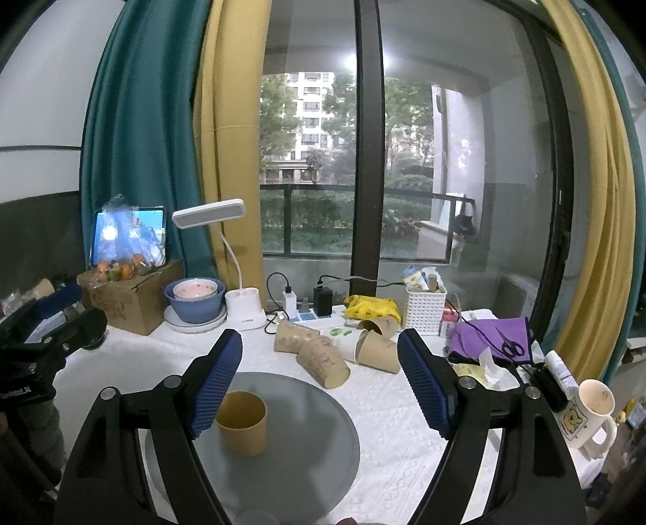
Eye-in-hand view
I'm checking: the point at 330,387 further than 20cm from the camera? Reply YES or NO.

YES

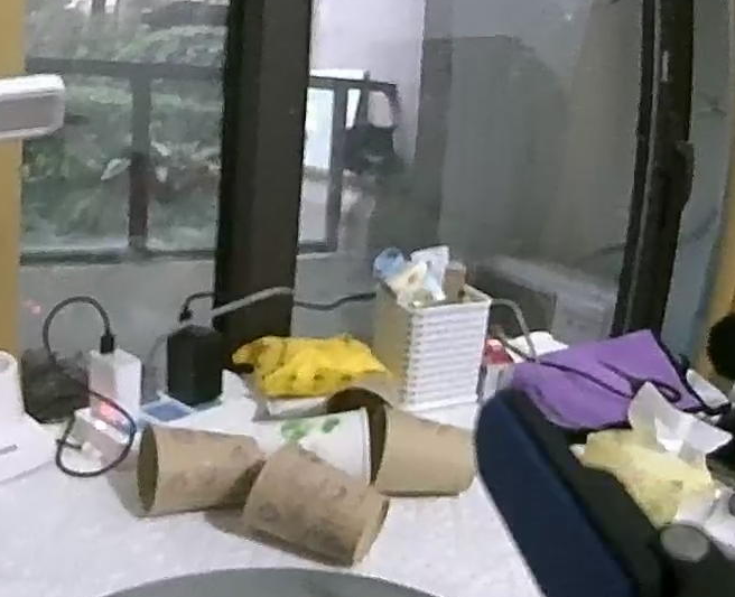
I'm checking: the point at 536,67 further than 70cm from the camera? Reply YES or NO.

YES

